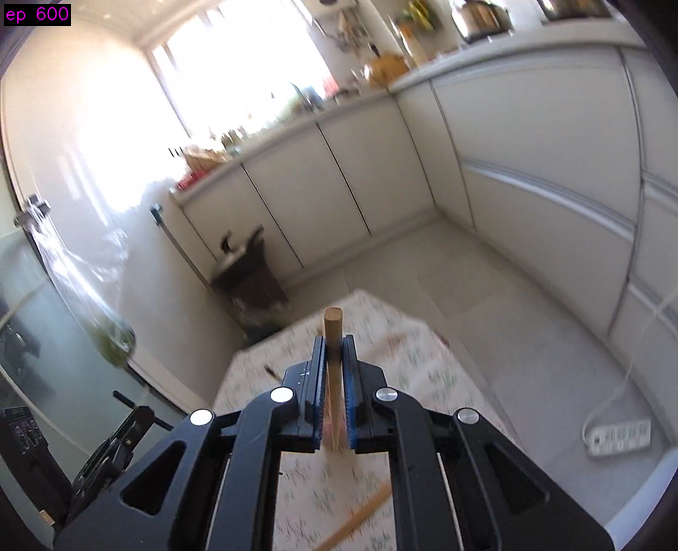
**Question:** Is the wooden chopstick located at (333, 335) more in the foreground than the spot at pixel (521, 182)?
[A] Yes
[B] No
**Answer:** A

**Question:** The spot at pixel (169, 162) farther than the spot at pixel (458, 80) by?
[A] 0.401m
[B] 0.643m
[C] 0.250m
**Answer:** B

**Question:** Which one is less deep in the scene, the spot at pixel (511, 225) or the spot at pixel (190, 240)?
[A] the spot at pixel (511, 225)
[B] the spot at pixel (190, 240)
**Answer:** A

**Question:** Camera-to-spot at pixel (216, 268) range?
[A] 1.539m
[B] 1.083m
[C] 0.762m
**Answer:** B

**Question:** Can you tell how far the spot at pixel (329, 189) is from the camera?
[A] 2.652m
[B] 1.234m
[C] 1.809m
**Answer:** B

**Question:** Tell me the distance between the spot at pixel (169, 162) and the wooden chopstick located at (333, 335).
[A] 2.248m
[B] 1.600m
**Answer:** B

